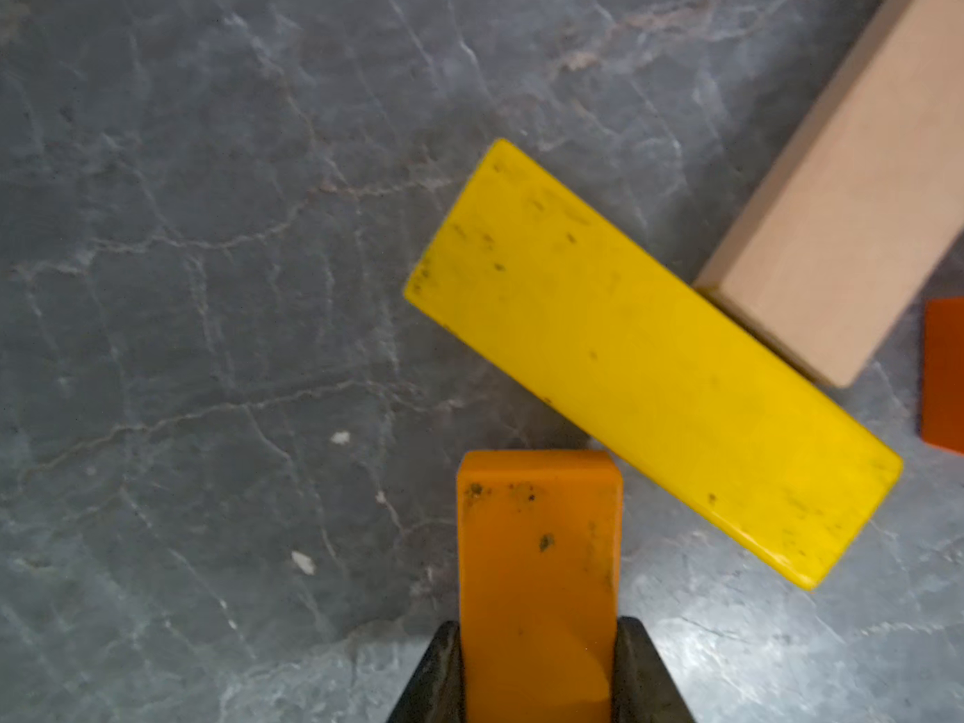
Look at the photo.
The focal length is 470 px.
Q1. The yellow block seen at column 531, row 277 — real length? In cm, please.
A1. Roughly 8.9 cm.

